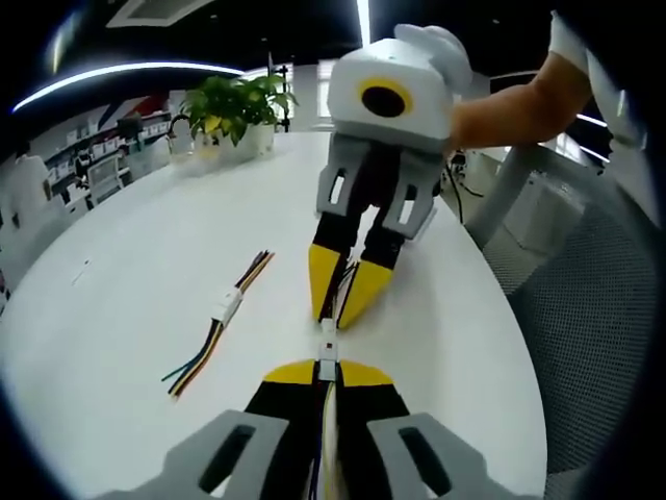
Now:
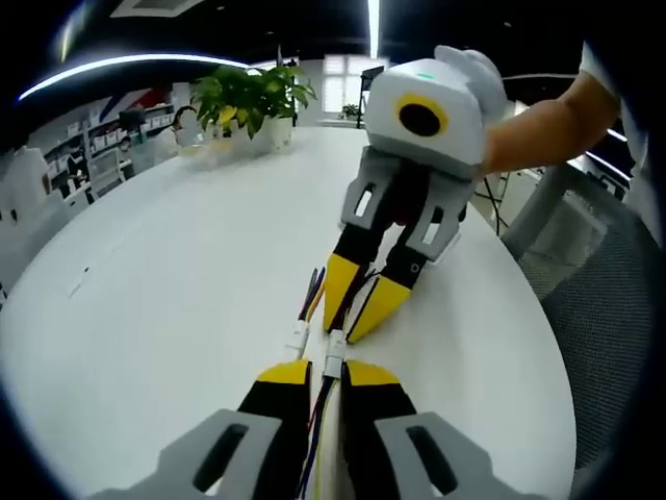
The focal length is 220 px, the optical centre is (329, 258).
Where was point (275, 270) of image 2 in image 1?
[232, 255]
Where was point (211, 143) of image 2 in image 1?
[200, 150]
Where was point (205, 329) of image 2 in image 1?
[172, 299]
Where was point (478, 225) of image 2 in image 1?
[444, 216]
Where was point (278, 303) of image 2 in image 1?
[229, 279]
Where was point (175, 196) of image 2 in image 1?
[165, 200]
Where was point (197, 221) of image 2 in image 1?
[180, 220]
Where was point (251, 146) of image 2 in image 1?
[236, 152]
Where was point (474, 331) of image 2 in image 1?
[405, 308]
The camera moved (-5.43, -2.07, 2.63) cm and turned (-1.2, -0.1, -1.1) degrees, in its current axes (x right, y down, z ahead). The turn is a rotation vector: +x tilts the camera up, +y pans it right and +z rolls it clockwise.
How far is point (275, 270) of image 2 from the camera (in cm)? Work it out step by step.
Match in image 1: (232, 255)
Lens distortion: too large to triangulate
Depth by eye ≈ 19.3 cm
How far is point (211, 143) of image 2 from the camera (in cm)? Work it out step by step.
Match in image 1: (200, 150)
Lens distortion: too large to triangulate
Depth by eye ≈ 48.2 cm
